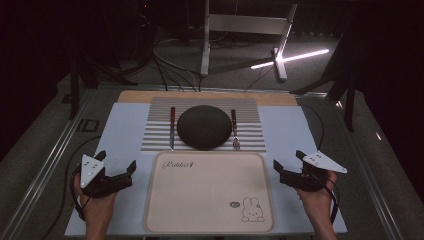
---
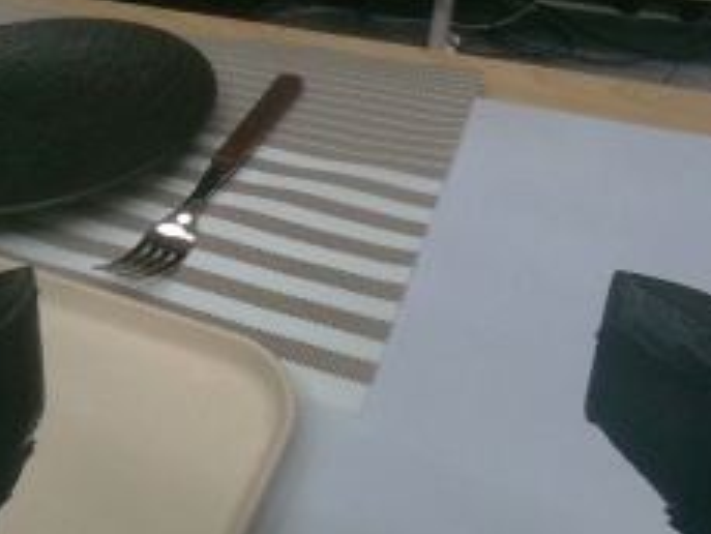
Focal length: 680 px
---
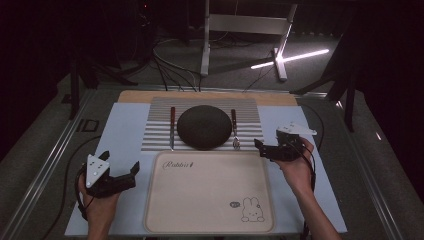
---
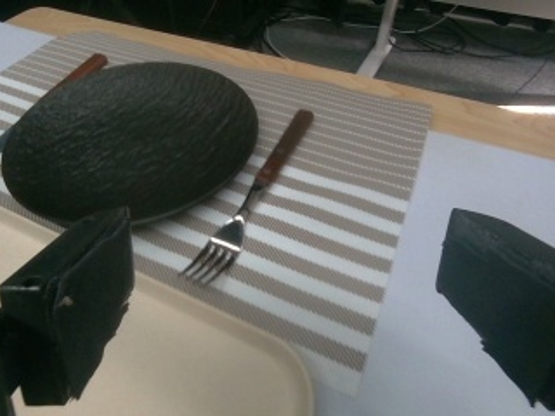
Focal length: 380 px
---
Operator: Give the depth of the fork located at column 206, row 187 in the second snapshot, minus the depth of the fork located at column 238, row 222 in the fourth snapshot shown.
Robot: 5.5 centimeters
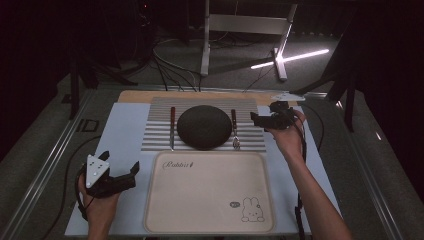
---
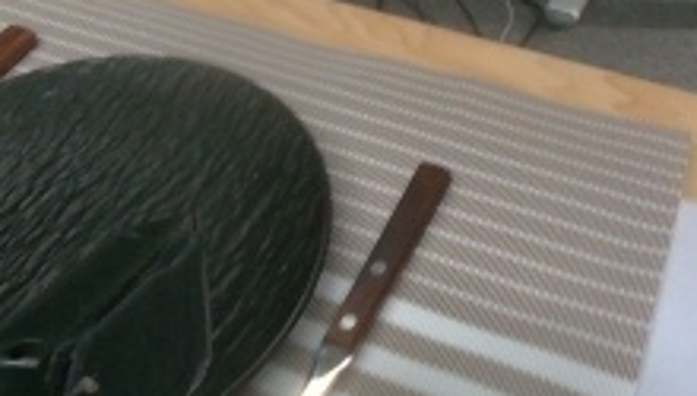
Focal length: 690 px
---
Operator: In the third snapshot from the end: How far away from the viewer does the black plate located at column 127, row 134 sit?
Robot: 32.2 centimeters
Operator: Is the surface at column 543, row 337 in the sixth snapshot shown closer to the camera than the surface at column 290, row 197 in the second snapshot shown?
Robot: Yep
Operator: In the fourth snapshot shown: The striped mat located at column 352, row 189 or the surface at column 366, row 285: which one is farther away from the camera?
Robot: The striped mat located at column 352, row 189
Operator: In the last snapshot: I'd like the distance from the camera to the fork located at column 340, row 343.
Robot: 26.1 centimeters
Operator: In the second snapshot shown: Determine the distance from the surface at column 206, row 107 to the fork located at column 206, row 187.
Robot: 5.1 centimeters
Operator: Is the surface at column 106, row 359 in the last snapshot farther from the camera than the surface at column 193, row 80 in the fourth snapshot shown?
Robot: Nope
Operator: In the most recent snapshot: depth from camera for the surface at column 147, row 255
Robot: 8.1 centimeters
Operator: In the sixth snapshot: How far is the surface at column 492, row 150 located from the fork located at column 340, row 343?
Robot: 12.5 centimeters
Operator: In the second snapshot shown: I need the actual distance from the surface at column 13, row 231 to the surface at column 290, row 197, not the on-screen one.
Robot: 13.4 centimeters
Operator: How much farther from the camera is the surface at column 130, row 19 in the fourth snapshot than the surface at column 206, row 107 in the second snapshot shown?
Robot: 105.5 centimeters
